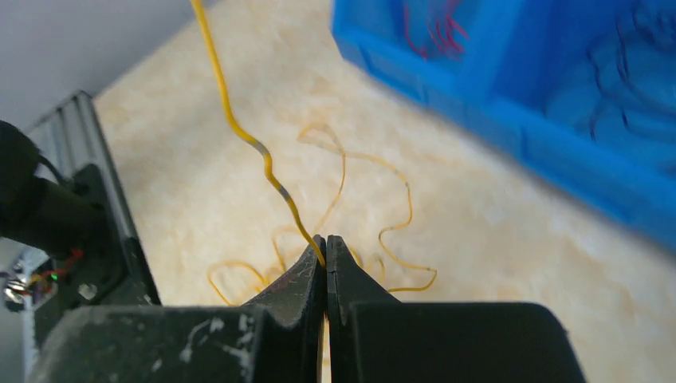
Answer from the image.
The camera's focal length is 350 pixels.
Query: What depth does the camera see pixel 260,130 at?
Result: 0.363 m.
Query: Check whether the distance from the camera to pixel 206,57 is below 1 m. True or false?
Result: True.
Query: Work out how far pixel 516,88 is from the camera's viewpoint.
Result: 0.225 m.
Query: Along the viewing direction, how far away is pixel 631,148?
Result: 0.222 m.
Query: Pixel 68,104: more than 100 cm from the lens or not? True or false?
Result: False.
